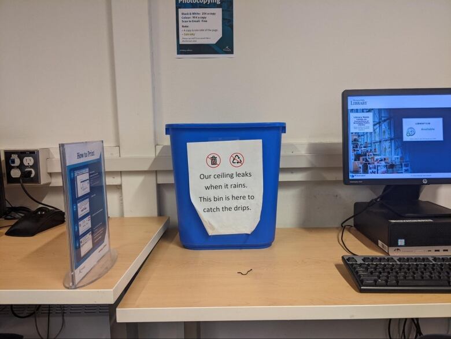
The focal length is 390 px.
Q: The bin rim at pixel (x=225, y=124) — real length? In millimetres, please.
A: roughly 354 mm
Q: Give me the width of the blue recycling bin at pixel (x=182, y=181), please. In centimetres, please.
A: roughly 37.7 cm
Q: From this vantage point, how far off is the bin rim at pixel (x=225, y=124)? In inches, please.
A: roughly 44.9 in
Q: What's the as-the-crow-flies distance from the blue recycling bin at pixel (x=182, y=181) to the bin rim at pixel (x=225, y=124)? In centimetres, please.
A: roughly 21.3 cm
